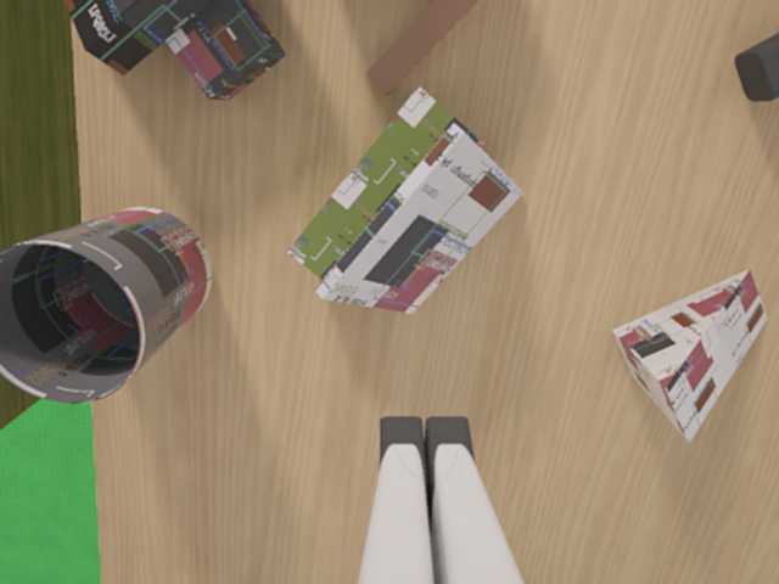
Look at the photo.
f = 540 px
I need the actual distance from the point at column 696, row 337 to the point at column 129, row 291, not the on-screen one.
13.3 inches

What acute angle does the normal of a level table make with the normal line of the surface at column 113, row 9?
33°

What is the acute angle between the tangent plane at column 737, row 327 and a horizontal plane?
41°

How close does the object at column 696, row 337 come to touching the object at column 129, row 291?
11.7 inches

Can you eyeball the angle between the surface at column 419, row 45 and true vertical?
90°

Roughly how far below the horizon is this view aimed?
71°

